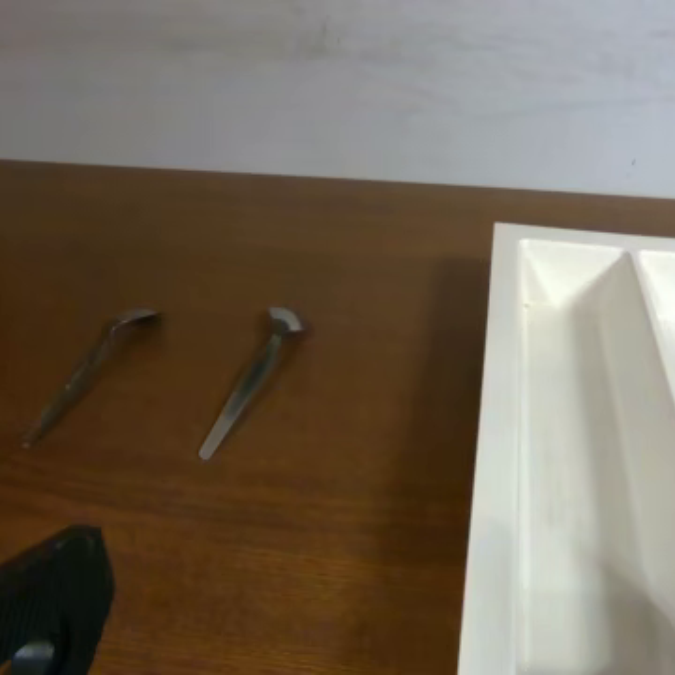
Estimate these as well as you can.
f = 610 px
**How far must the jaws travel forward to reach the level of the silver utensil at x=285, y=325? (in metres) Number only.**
0.302

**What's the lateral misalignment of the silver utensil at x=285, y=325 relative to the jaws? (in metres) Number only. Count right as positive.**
-0.080

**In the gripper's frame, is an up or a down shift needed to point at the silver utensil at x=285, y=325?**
down

